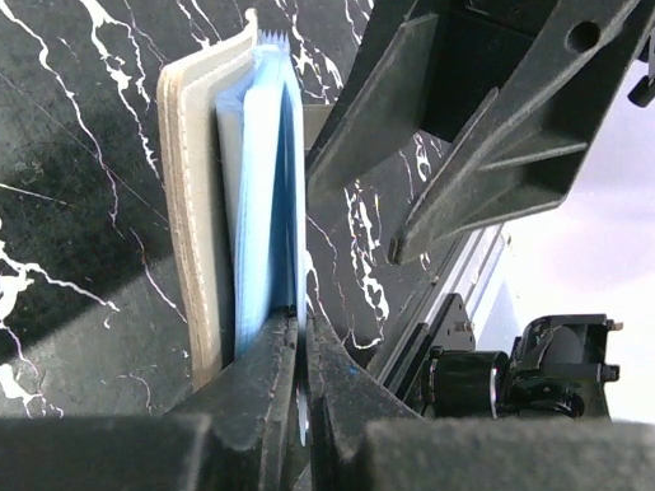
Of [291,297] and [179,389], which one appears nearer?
[291,297]

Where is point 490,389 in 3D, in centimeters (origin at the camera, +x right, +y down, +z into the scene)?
(12.6, 11.2, 42.7)

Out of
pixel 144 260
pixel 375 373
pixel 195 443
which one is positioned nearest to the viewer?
pixel 195 443

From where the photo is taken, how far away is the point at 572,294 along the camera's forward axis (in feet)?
2.301

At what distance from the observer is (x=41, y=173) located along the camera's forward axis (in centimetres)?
21.5

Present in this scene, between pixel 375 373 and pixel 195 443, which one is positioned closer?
pixel 195 443

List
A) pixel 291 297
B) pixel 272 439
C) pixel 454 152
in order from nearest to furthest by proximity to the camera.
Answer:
pixel 272 439
pixel 291 297
pixel 454 152

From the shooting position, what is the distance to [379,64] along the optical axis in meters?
0.182

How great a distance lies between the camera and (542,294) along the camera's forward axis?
724 millimetres

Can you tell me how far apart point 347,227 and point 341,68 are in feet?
0.397

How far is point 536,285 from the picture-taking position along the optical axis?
0.721 metres

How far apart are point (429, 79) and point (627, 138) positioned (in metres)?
0.453

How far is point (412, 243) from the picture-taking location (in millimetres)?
164

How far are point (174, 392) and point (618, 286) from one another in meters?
0.588

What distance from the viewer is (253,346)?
0.367 ft

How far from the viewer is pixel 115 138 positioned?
0.803 ft

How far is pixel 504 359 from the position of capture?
0.446 metres

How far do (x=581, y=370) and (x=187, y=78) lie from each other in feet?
1.202

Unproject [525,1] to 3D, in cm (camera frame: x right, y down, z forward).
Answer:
(6.7, -8.2, 18.9)

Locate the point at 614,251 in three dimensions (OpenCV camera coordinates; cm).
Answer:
(33.4, 0.7, 64.7)

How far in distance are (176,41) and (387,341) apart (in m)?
0.267

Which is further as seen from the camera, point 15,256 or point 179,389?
point 179,389

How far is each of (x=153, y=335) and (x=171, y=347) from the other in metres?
0.012
